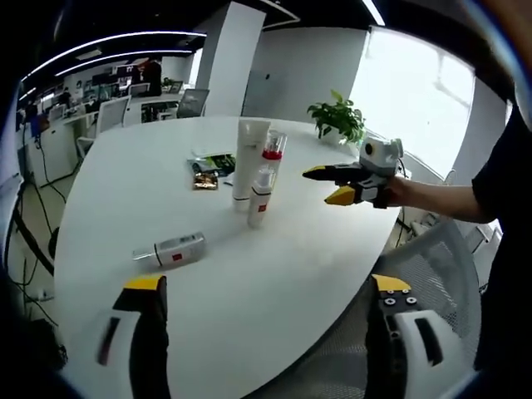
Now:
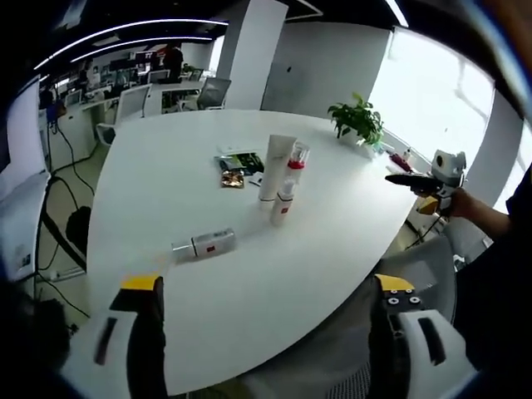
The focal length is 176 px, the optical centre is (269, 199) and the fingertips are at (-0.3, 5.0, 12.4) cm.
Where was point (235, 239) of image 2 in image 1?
[206, 245]
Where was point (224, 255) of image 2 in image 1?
[194, 264]
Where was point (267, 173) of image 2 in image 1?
[239, 166]
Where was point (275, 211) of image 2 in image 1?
[252, 210]
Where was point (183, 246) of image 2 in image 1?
[145, 255]
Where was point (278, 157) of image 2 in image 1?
[250, 146]
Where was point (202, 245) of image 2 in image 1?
[167, 252]
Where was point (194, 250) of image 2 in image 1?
[158, 259]
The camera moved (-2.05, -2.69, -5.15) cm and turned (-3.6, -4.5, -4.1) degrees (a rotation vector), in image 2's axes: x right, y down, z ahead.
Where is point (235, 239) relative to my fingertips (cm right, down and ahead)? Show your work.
In image 1: (206, 245)
Lens distortion: too large to triangulate
Depth: about 34.2 cm
Right of the camera: about -6.7 cm
Down from the camera: about 8.0 cm
From the fingertips = (right, down, depth) - fingertips = (-6.7, 8.0, 34.2) - (-0.3, 5.0, 12.4) = (-6.4, 3.0, 21.8) cm
Is that point where the fingertips would close? no
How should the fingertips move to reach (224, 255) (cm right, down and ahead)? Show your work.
In image 1: (194, 264)
Lens distortion: too large to triangulate
Depth: about 31.0 cm
Right of the camera: about -8.3 cm
Down from the camera: about 10.4 cm
From the fingertips = (right, down, depth) - fingertips = (-8.3, 10.4, 31.0) - (-0.3, 5.0, 12.4) = (-8.0, 5.4, 18.6) cm
Is that point where the fingertips would close? no
